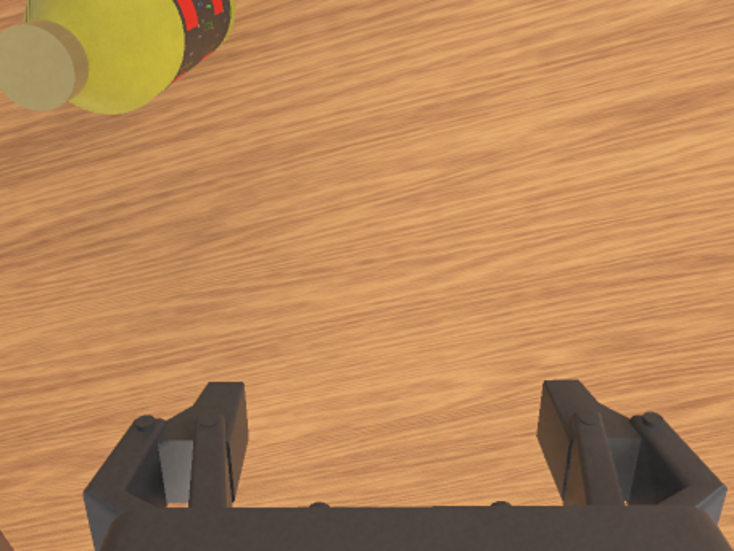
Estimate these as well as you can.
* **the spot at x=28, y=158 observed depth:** 466mm.
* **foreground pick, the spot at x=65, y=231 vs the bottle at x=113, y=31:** The bottle at x=113, y=31.
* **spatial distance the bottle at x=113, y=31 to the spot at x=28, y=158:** 245mm.
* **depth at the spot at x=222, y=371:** 547mm.
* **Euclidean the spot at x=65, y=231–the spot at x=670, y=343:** 464mm.
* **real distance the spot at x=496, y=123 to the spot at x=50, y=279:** 348mm.
